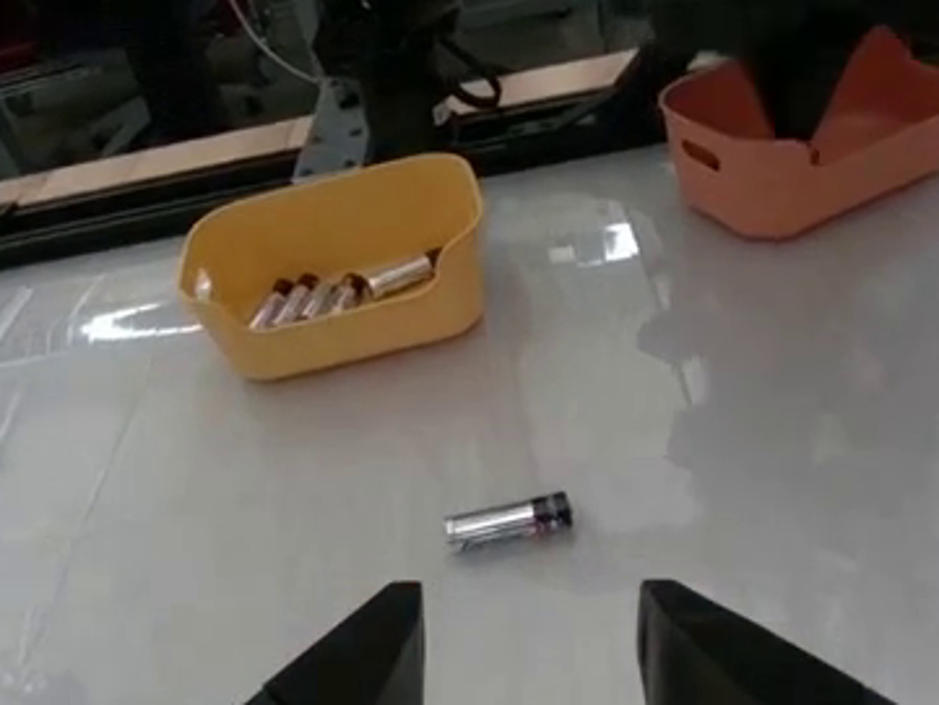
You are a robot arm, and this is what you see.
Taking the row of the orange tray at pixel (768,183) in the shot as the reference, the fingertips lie below it.
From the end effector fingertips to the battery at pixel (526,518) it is 8.3 inches.
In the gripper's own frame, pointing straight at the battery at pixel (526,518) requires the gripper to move down.
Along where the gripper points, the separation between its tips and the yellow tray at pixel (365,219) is 15.3 inches.
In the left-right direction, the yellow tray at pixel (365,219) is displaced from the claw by 2.3 inches left.
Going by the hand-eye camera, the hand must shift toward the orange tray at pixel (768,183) up.
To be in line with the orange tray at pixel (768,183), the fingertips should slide 5.7 inches right.
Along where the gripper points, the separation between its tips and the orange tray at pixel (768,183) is 13.1 inches.
